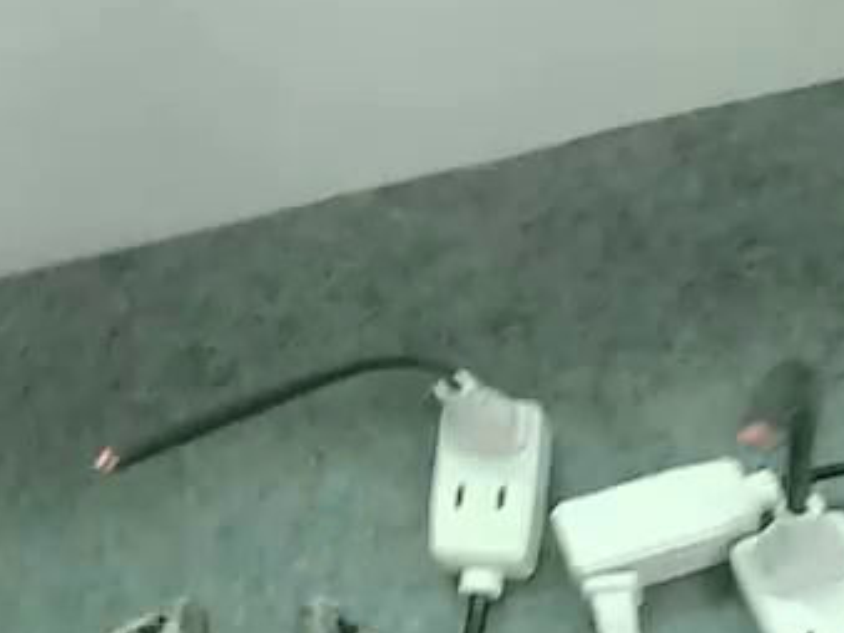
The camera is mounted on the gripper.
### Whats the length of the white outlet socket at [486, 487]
I'd guess 5.8 centimeters.

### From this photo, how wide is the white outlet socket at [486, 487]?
My estimate is 3.3 centimeters.

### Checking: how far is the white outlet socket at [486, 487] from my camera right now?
Its depth is about 31.4 centimeters.

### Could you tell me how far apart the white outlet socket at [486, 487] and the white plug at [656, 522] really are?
Just about 4.8 centimeters.

